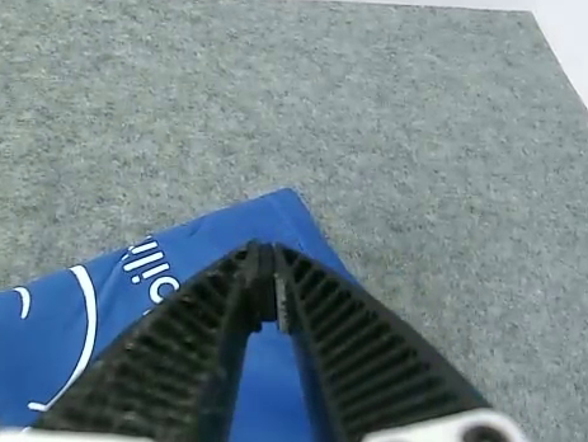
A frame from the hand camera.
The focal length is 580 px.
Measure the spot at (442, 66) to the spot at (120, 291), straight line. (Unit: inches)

11.0

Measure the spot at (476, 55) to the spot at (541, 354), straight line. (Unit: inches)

8.9

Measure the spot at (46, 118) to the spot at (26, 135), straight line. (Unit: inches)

0.6

